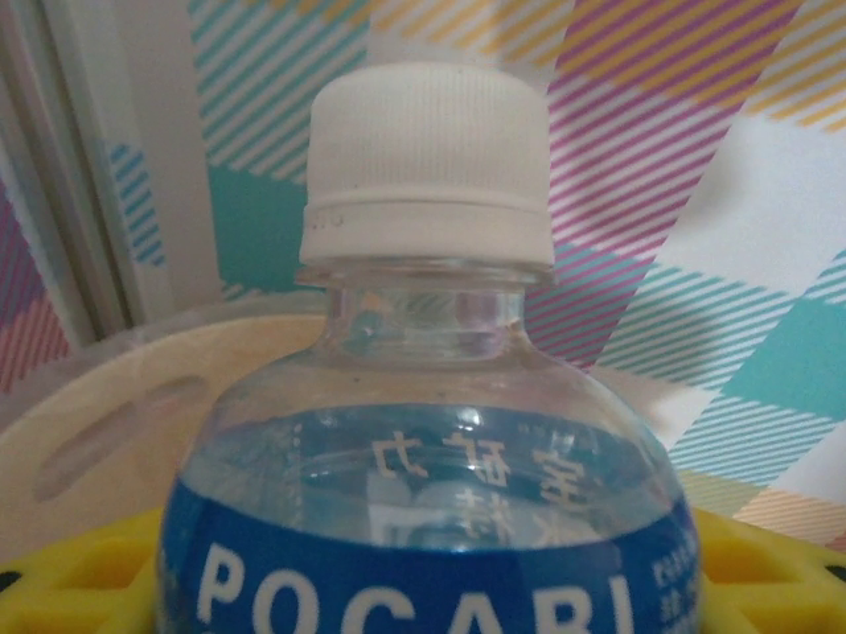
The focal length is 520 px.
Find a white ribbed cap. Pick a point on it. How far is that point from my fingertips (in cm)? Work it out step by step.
Where the fingertips would meet: pixel (419, 514), depth ≈ 9.3 cm
White ribbed cap: pixel (430, 152), depth ≈ 8.2 cm
Ahead = object depth - fingertip depth = 8.2 - 9.3 = -1.1 cm
Right of the fingertips ≈ 0.2 cm
Down from the fingertips ≈ -6.1 cm
Straight-line distance = √(ahead² + right² + down²) = √((-1.1)² + 0.2² + (-6.1)²) = 6.2 cm
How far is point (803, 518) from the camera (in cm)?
42.5
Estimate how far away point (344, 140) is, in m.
0.09
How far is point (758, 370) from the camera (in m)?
0.33
